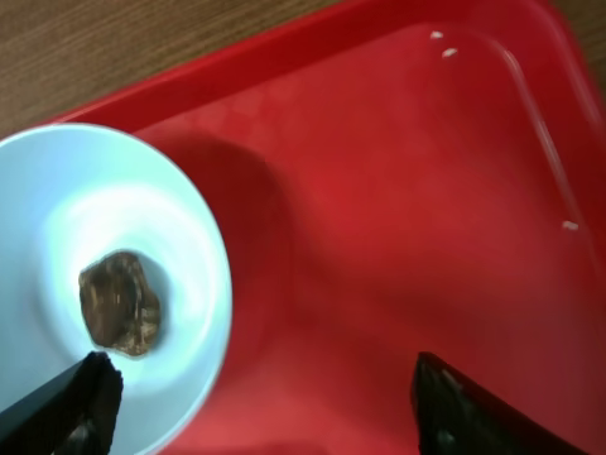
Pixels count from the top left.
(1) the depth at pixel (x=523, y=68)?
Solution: Close to 0.174 metres.
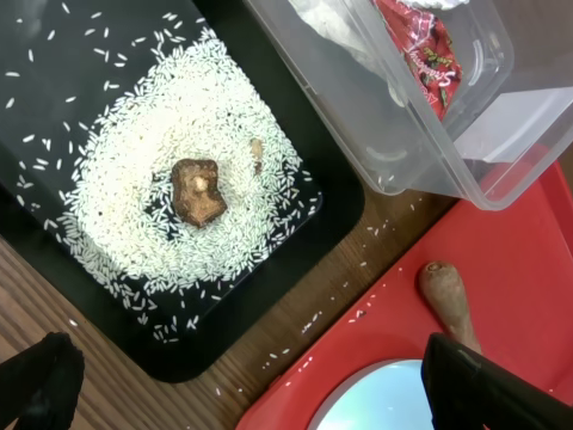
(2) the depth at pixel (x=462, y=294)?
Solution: Close to 0.342 metres.
